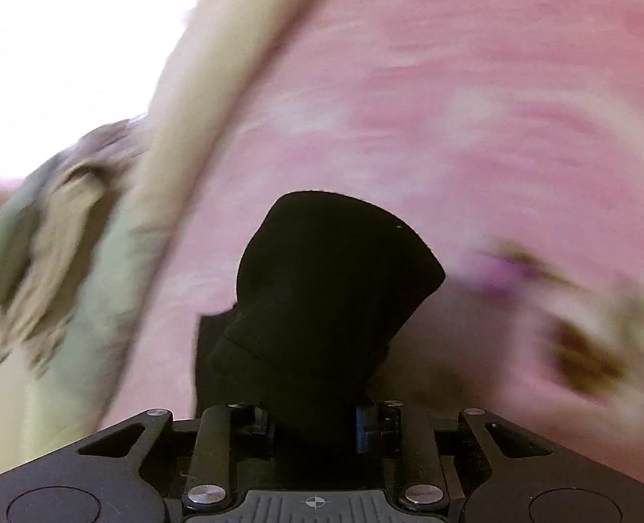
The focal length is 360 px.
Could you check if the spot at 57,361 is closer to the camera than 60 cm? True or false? false
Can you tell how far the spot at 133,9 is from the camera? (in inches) Maybe 45.2 in.
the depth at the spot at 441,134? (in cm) 24.2 cm or so.
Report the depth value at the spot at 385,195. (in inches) 10.8 in or so.
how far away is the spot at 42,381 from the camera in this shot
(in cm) Around 86.7 cm.
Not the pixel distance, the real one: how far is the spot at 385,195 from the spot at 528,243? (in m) Around 0.121 m, point to point.
